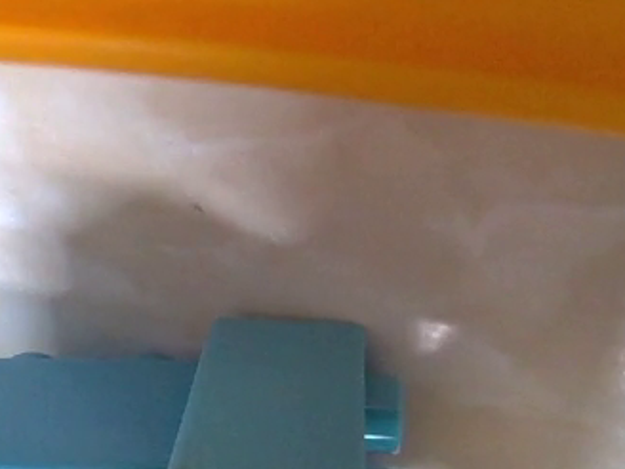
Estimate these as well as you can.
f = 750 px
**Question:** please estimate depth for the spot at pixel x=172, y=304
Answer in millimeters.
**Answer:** 100

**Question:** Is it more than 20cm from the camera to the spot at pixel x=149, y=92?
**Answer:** no

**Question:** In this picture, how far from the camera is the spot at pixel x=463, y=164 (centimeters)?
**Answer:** 8

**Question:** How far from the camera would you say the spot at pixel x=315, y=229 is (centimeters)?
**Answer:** 9

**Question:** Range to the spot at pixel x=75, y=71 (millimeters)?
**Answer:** 88

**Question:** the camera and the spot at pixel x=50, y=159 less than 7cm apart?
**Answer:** no

